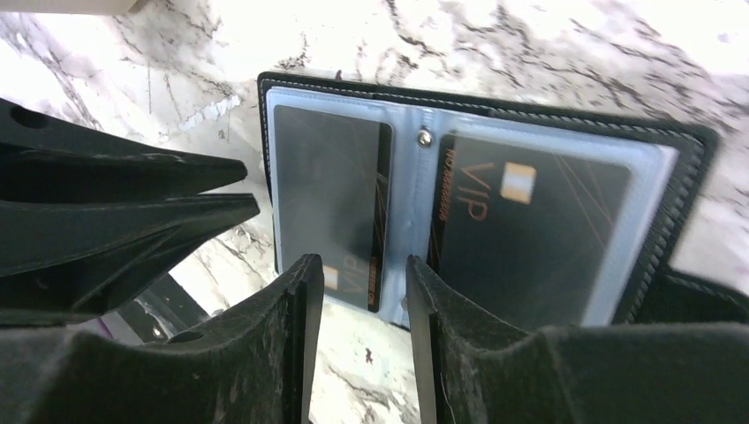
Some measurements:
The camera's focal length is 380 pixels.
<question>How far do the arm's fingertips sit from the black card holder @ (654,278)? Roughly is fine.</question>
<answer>About 9 centimetres.</answer>
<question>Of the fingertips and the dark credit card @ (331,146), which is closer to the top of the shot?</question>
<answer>The dark credit card @ (331,146).</answer>
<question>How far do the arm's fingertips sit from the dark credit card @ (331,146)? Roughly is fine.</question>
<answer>About 5 centimetres.</answer>
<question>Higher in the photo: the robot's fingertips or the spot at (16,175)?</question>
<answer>The spot at (16,175).</answer>
